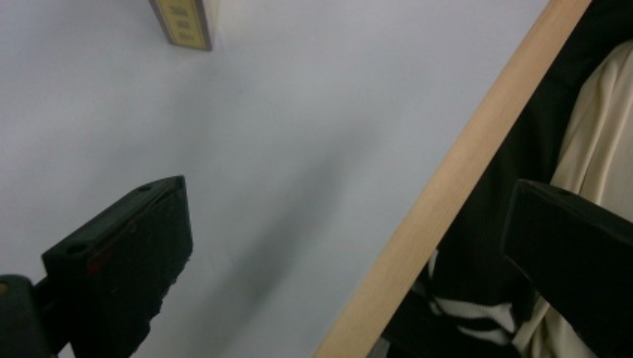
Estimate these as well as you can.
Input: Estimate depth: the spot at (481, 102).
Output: Approx. 209 mm.
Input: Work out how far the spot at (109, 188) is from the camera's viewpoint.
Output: Approx. 162 mm.
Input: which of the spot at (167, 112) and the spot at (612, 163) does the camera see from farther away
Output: The spot at (612, 163).
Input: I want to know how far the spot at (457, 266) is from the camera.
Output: Approx. 235 mm.
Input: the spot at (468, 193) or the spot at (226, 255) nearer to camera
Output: The spot at (226, 255).
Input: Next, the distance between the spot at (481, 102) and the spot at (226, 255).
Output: Approx. 183 mm.
